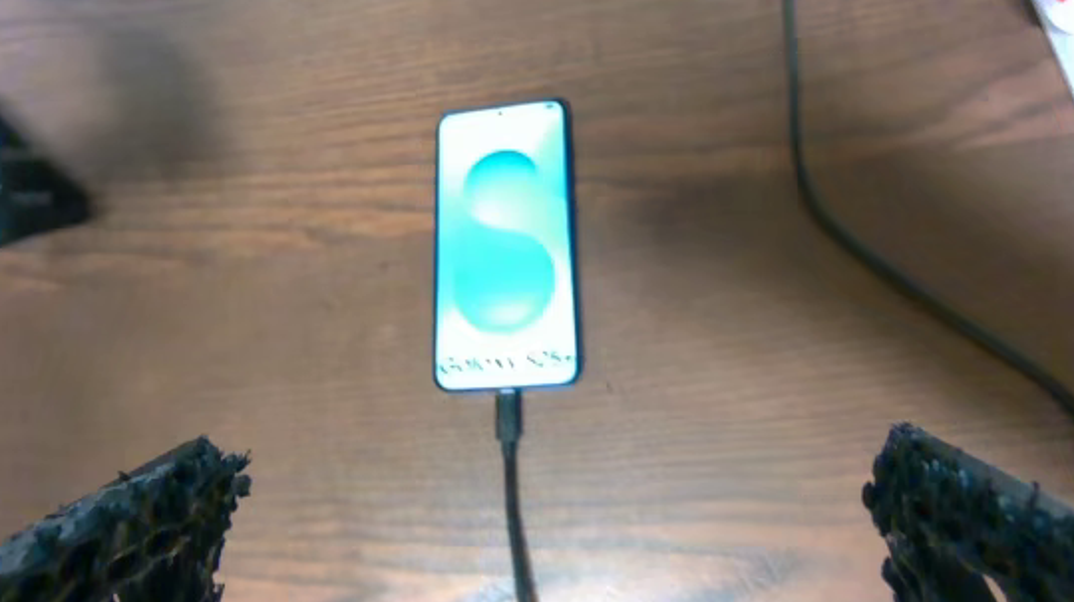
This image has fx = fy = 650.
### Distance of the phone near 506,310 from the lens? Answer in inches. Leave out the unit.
12.9

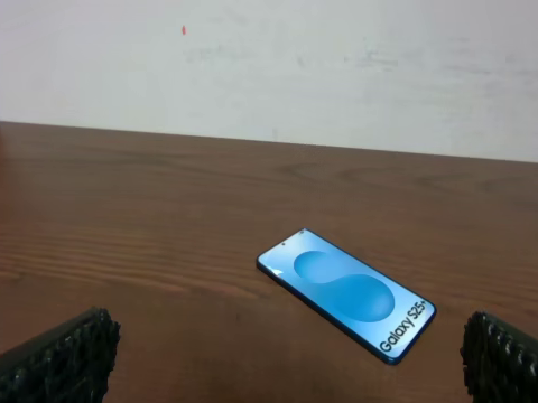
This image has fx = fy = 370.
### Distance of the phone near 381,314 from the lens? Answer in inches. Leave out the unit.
12.0

